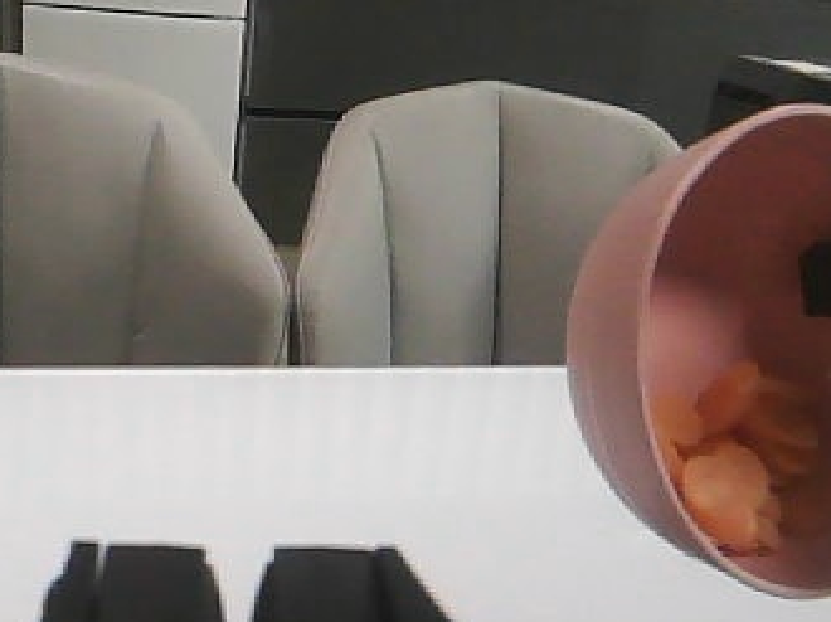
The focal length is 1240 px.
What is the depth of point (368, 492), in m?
0.752
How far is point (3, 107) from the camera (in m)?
1.149
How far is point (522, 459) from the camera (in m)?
0.809
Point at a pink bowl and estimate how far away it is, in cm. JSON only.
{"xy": [691, 270], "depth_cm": 38.1}
